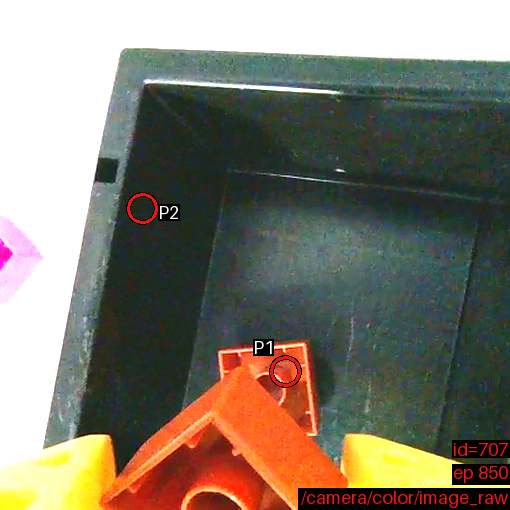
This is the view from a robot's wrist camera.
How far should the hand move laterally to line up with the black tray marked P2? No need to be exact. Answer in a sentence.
The left/right displacement of the black tray marked P2 relative to the tool tip is 1 inch to the left.

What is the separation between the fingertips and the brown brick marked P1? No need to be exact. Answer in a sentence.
From the end effector fingertips to the brown brick marked P1 it is 3 inches.

